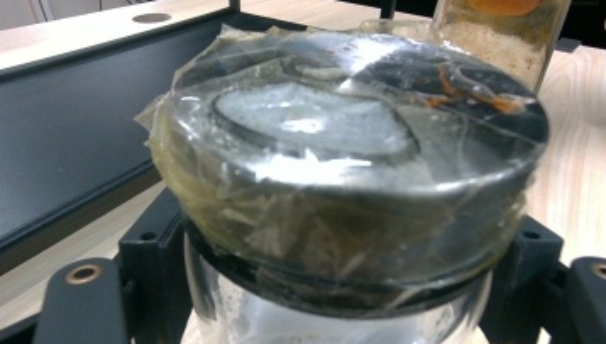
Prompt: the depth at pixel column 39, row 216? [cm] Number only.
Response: 16.0

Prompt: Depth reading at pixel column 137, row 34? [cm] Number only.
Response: 34.7

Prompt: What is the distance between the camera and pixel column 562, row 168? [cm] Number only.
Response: 21.9

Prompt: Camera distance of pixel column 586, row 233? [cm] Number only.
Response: 17.6

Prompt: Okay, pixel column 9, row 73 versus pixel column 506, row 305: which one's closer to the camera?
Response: pixel column 506, row 305

